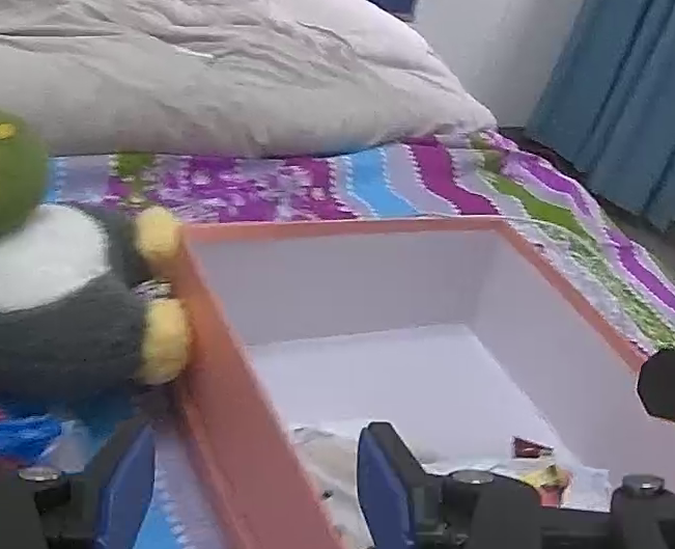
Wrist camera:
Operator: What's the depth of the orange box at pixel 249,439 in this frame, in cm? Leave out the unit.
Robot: 44.0
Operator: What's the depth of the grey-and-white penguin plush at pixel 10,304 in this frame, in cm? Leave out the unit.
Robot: 46.2
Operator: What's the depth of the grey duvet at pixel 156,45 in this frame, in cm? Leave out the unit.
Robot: 84.4
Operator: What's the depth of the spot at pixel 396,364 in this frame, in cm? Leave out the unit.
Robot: 66.8
